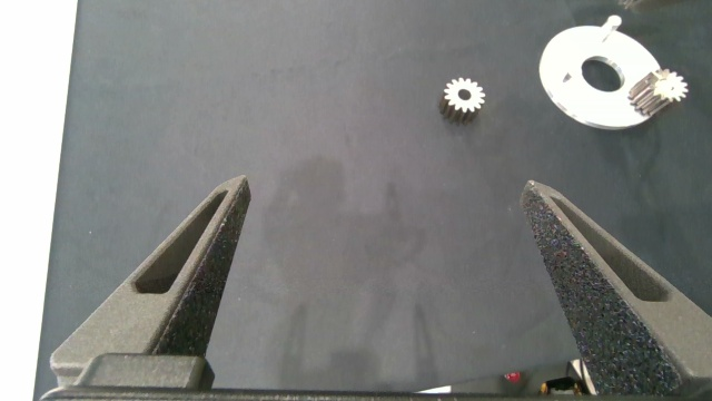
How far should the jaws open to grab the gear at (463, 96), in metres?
0.041
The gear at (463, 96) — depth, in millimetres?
390
